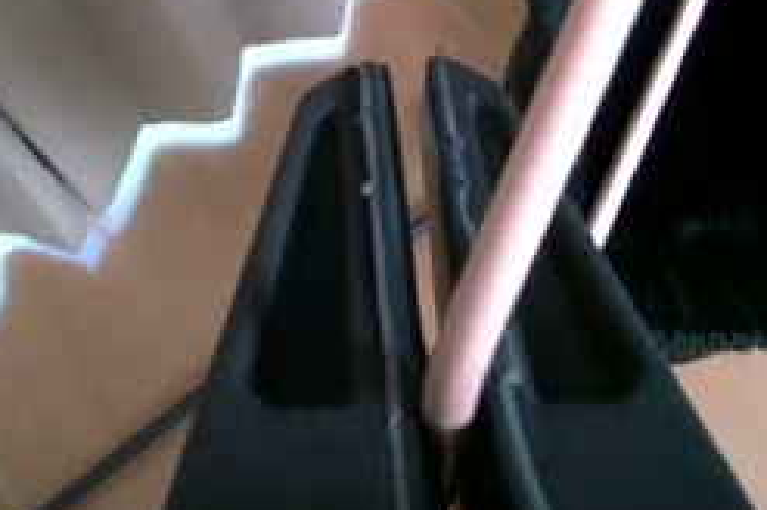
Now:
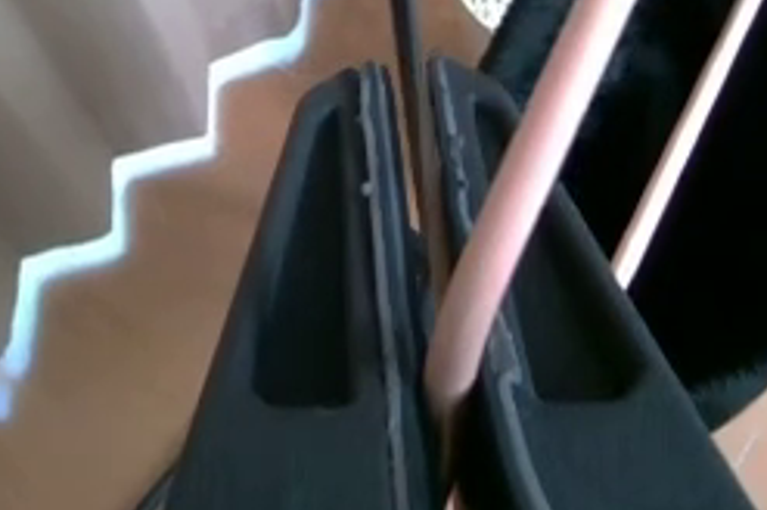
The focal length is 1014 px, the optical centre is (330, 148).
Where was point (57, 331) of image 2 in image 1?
[159, 199]
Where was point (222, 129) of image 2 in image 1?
[353, 33]
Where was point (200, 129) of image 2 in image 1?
[334, 30]
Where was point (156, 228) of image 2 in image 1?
[271, 120]
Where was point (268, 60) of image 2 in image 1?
out of view
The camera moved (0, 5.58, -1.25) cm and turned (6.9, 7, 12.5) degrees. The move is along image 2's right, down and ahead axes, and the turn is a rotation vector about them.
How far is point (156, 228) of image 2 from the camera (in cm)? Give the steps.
Match in image 1: (271, 120)
Lens distortion: small
Without the rotation = (271, 120) rotated by (-6.9, -7, -12.5) degrees = (154, 269)
Shift in y = 269 - 228 = 41 px
Pixels from centre = 269 - 148 = 121 px
Depth = (focal length × move down - pixels from centre × move ahead) / shift = (1014 × 5.58 - 121 × (-1.25)) / 41 = (5658.12 - (-151.25)) / 41 = 5809.37 / 41 = 141.7 cm
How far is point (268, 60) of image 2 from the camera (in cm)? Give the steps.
Match in image 1: out of view, so can't triangulate
Depth ≈ 147.9 cm
